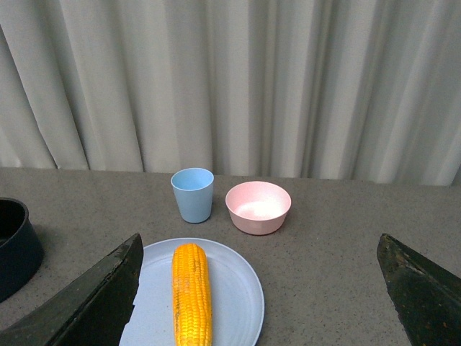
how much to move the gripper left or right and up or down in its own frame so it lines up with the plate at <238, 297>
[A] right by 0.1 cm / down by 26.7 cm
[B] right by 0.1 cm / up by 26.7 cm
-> A
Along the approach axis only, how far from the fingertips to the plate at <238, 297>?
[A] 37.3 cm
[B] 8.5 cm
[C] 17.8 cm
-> C
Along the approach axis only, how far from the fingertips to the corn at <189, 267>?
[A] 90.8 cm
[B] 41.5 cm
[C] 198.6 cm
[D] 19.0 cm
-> D
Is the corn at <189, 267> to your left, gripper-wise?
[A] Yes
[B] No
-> A
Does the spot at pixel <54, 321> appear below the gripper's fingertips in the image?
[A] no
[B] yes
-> B
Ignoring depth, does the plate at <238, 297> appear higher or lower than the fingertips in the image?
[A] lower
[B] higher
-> A
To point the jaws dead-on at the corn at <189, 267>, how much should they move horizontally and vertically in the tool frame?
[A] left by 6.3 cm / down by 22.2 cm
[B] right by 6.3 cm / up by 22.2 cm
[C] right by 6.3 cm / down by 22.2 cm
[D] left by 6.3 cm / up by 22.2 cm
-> A
